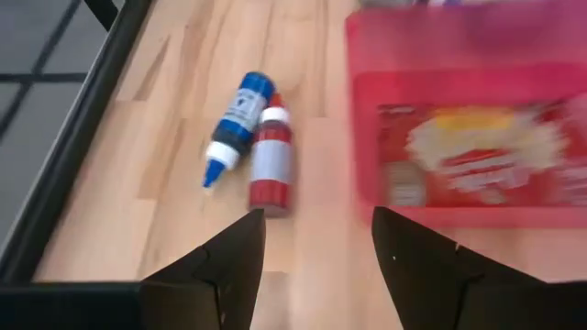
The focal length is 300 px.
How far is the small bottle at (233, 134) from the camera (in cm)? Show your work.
True span ~ 11.9 cm
Edge pixels: (207, 187), (263, 75)
Span in pixels = sqrt((263 - 207)**2 + (187 - 75)**2) = 125 px
Distance = focal length * true span / span in pixels = 300 * 11.9 / 125 = 28.6 cm
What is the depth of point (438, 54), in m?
0.293
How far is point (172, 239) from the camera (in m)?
0.260
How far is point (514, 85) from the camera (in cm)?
28.3
